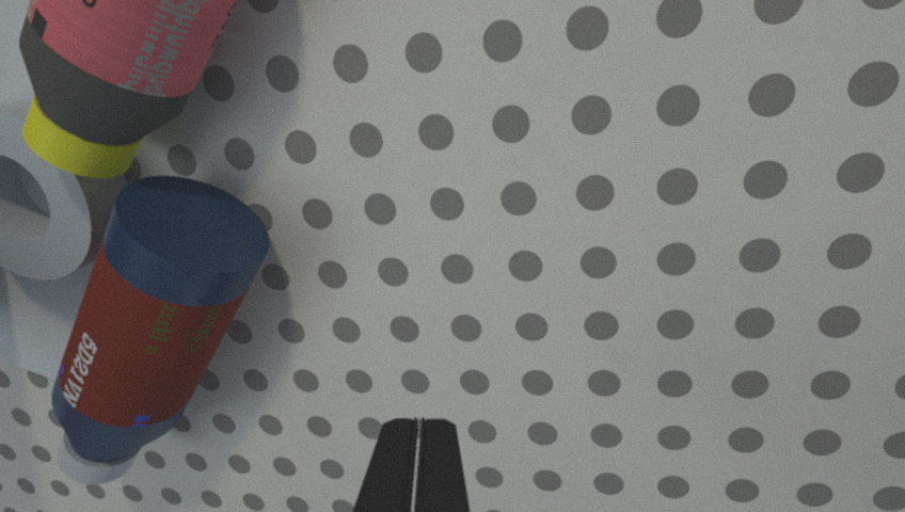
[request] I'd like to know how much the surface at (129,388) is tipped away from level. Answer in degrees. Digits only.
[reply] 26
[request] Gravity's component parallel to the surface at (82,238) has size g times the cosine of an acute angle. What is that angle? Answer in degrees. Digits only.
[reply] 90
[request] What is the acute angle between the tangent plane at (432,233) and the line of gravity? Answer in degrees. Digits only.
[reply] 90
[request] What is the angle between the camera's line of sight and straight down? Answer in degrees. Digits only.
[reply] 27
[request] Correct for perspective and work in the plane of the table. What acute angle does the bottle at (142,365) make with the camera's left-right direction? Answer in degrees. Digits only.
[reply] 57
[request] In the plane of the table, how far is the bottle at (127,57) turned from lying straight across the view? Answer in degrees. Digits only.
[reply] 52
